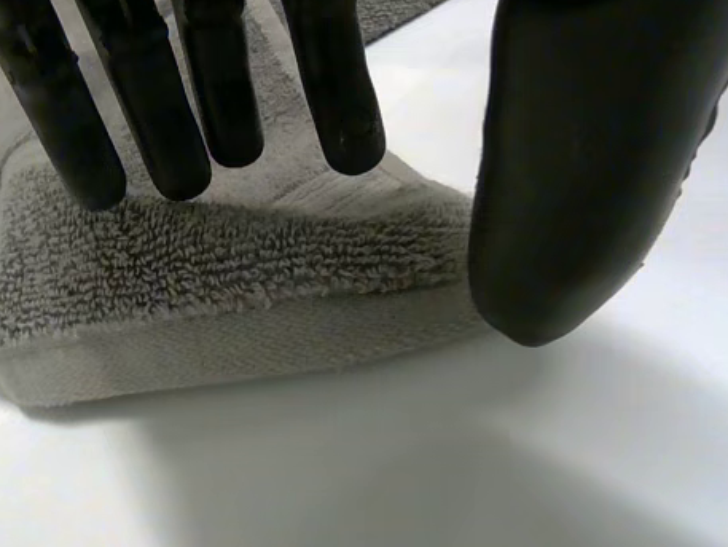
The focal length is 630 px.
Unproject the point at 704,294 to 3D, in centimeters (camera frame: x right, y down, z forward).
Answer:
(11.0, 0.7, 21.4)

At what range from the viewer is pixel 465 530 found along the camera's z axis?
0.597ft

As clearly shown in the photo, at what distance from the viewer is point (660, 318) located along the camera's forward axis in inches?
8.34

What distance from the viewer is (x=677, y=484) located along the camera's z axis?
0.176 meters

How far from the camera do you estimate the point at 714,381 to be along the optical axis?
0.631ft

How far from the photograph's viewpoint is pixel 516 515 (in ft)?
0.594

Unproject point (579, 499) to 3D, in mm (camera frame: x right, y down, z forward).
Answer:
(59, 62, 179)

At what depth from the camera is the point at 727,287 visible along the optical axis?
21.3 cm

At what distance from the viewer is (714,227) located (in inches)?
9.06

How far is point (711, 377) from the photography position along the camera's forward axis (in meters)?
0.194

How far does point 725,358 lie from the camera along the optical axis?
197 mm
